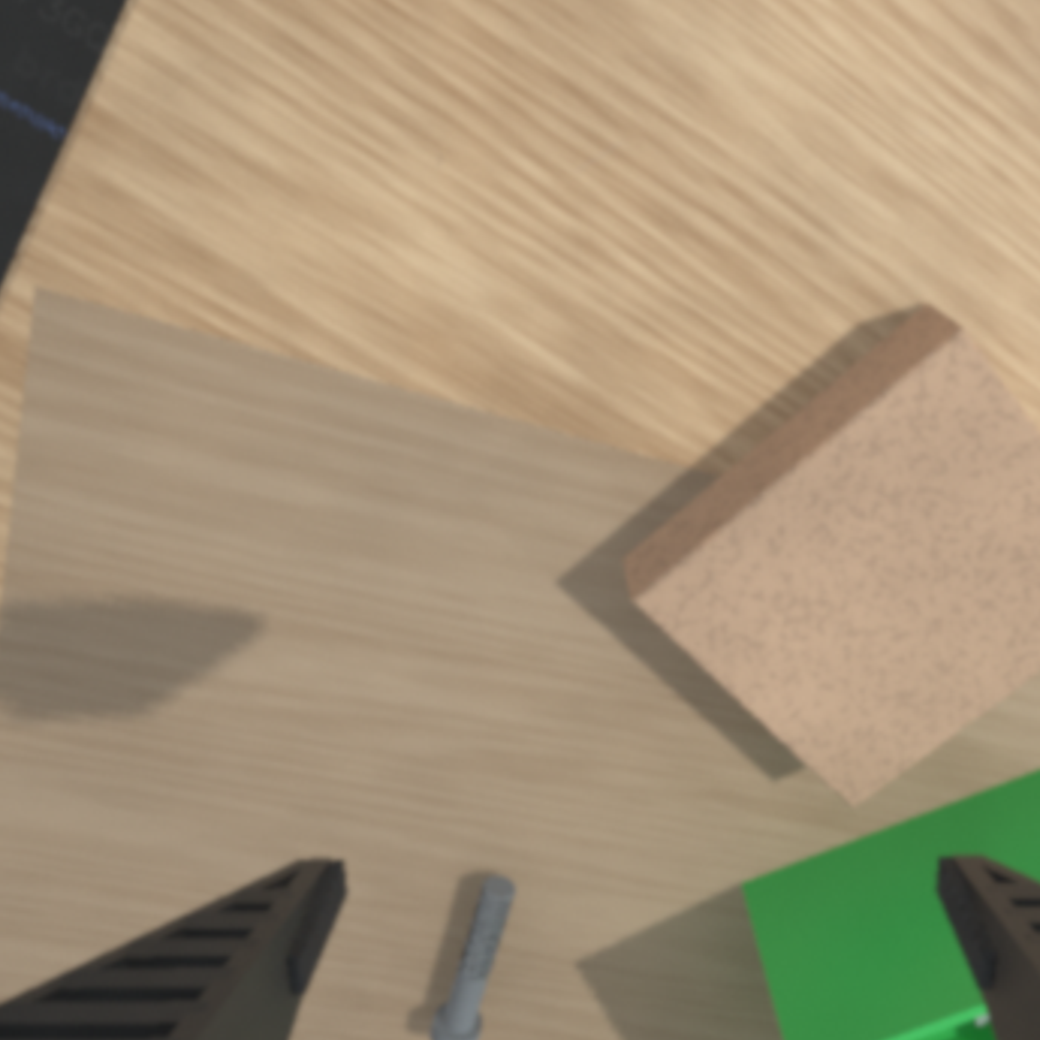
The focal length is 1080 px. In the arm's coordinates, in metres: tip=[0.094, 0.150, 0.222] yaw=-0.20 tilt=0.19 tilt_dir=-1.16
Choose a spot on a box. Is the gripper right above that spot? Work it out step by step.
Box: at (887, 562)
Spot straight below the gripper: (576, 463)
Error right in the image ≈ 0.075 m
Error up in the image ≈ -0.021 m
Image right, in the arm's axes = (cos(yaw), sin(yaw)) = (cos(-0.20), sin(-0.20)) = (0.980, -0.199)
Image up, in the arm's axes = (-sin(yaw), cos(yaw)) = (0.199, 0.980)
Move = error right × image right + error up × image up = 0.075 × (0.980, -0.199) + (-0.021) × (0.199, 0.980) = (0.069, -0.036) m
New position = tip + move = (0.094, 0.150) + (0.069, -0.036) = (0.163, 0.114) m
Distance to move = √(0.069² + (-0.036)²) = 0.078 m
Lined up (within 0.02 m)? 0.078 ≥ 0.02, so no
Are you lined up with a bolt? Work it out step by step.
Bolt: at (471, 972)
Spot straight below the gripper: (576, 463)
Error right in the image ≈ -0.037 m
Error up in the image ≈ -0.158 m
Image right, in the arm's axes = (cos(yaw), sin(yaw)) = (cos(-0.20), sin(-0.20)) = (0.980, -0.199)
Image up, in the arm's axes = (-sin(yaw), cos(yaw)) = (0.199, 0.980)
Move = error right × image right + error up × image up = -0.037 × (0.980, -0.199) + (-0.158) × (0.199, 0.980) = (-0.068, -0.147) m
New position = tip + move = (0.094, 0.150) + (-0.068, -0.147) = (0.026, 0.003) m
Distance to move = √((-0.068)² + (-0.147)²) = 0.162 m
Lined up (within 0.02 m)? 0.162 ≥ 0.02, so no
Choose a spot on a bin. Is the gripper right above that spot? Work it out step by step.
Bin: at (908, 978)
Spot straight below the gripper: (576, 463)
Error right in the image ≈ 0.082 m
Error up in the image ≈ -0.130 m
Image right, in the arm's axes = (cos(yaw), sin(yaw)) = (cos(-0.20), sin(-0.20)) = (0.980, -0.199)
Image up, in the arm's axes = (-sin(yaw), cos(yaw)) = (0.199, 0.980)
Move = error right × image right + error up × image up = 0.082 × (0.980, -0.199) + (-0.130) × (0.199, 0.980) = (0.054, -0.144) m
New position = tip + move = (0.094, 0.150) + (0.054, -0.144) = (0.148, 0.006) m
Distance to move = √(0.054² + (-0.144)²) = 0.154 m
Lined up (within 0.02 m)? 0.154 ≥ 0.02, so no
